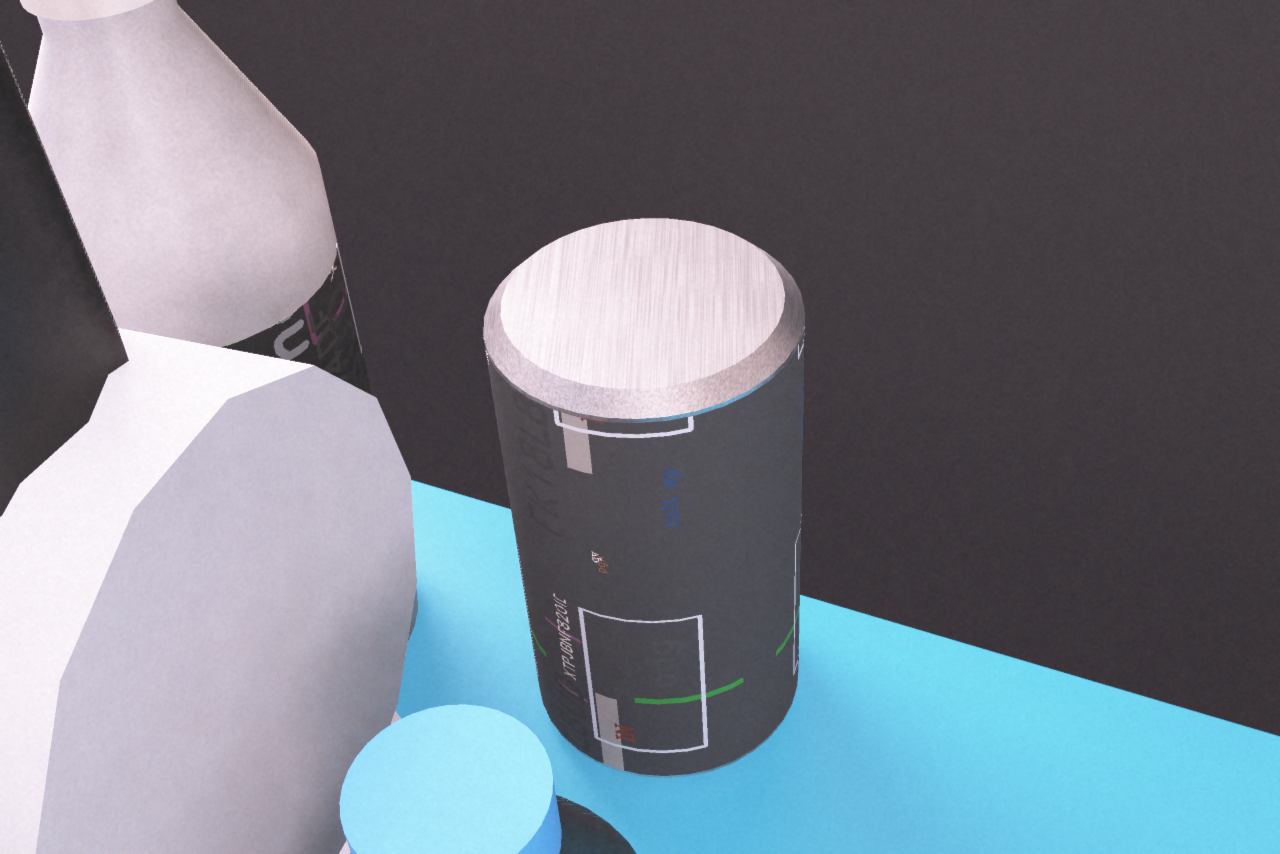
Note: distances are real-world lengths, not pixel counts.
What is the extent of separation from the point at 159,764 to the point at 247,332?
0.389 ft

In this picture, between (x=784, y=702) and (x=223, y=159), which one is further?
(x=784, y=702)

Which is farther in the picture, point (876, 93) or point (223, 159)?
point (876, 93)

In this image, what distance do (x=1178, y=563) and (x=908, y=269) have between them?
0.218 m

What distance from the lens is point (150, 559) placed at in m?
0.205

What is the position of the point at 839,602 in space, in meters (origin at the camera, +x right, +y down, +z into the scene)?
(0.123, 0.108, 0.935)

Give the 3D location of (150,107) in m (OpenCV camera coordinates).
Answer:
(-0.094, -0.061, 0.291)

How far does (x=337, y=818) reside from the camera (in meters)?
0.276

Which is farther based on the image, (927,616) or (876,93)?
(927,616)

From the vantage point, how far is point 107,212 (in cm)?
29.4

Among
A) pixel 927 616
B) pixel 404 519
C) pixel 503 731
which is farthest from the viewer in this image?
pixel 927 616

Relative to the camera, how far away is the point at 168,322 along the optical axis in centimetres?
30.4

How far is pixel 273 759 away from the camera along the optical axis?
9.80 inches

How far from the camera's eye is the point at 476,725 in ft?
0.723

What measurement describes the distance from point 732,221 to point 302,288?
1.590ft

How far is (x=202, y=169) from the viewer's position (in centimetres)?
29.7

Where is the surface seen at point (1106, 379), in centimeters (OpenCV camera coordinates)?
(23.0, -2.3, 74.5)

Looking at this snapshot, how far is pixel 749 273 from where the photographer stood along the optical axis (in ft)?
1.025

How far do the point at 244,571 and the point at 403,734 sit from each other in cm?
3.6

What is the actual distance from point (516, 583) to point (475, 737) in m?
0.199

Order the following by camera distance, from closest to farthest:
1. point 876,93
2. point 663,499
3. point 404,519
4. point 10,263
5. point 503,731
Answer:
point 10,263
point 503,731
point 404,519
point 663,499
point 876,93

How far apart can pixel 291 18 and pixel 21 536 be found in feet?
2.219

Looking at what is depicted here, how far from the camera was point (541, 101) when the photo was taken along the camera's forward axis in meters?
0.787
